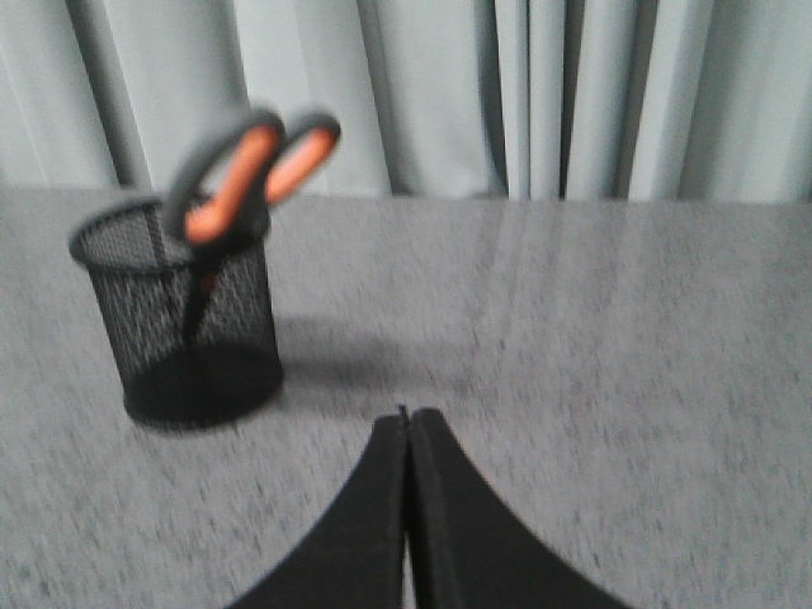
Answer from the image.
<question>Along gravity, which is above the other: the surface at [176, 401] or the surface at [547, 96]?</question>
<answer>the surface at [547, 96]</answer>
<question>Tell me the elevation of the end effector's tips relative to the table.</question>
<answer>12.0cm</answer>
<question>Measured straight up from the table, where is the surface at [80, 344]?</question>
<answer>0.0cm</answer>
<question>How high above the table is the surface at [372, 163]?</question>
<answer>2.6cm</answer>
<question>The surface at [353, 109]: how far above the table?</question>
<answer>7.8cm</answer>
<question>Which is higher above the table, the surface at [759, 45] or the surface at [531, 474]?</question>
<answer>the surface at [759, 45]</answer>
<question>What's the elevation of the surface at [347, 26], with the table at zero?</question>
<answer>14.7cm</answer>
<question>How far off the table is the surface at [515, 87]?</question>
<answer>9.5cm</answer>
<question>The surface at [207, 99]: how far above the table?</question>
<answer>8.3cm</answer>
